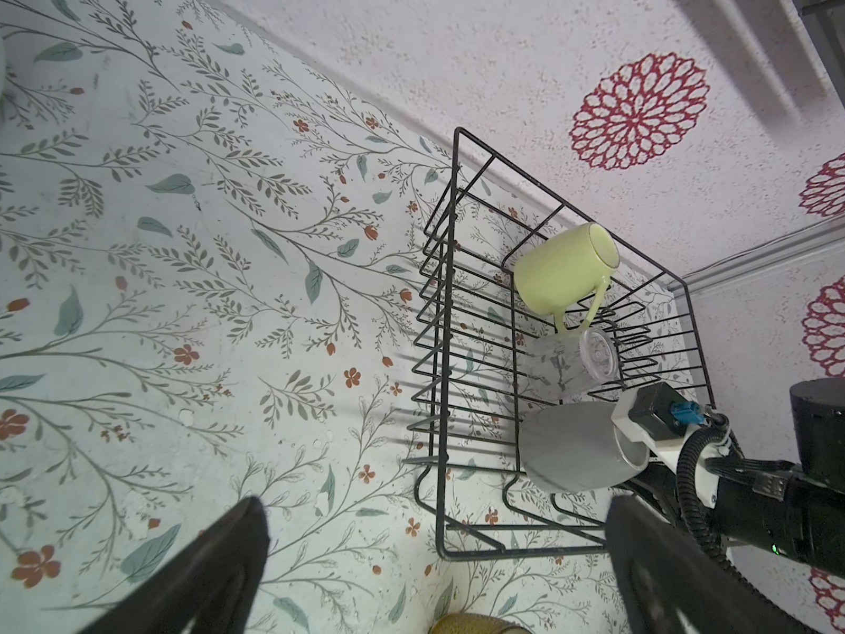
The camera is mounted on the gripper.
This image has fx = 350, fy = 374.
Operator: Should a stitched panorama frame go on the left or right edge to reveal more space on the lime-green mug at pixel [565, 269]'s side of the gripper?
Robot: Right.
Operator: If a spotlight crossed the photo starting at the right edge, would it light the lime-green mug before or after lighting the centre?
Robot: Before.
